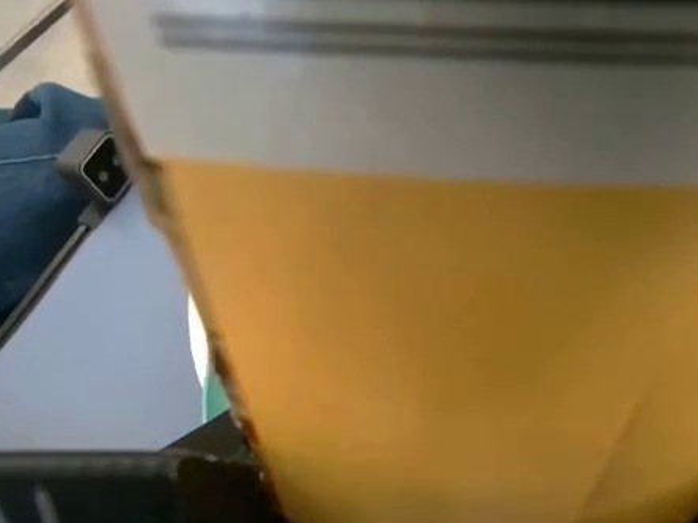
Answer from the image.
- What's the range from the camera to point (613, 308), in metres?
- 0.046 m
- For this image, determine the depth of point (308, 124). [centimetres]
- 4.5 cm
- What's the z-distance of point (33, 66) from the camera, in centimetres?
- 213.2 cm
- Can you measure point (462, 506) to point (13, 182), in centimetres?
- 53.8 cm
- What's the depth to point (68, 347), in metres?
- 0.390 m
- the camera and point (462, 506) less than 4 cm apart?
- nope
